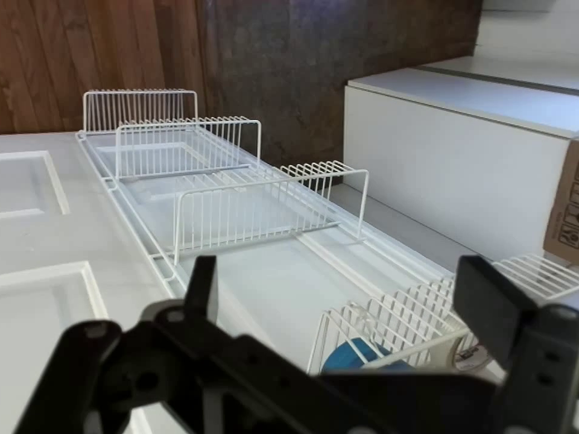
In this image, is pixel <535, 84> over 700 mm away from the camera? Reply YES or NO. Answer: YES.
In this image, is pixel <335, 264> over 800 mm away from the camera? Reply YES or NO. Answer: NO.
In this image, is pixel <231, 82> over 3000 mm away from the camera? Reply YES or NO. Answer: NO.
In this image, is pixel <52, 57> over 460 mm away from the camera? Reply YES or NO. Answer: YES.
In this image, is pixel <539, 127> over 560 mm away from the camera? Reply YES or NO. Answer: YES.
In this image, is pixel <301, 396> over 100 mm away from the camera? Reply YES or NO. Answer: NO.
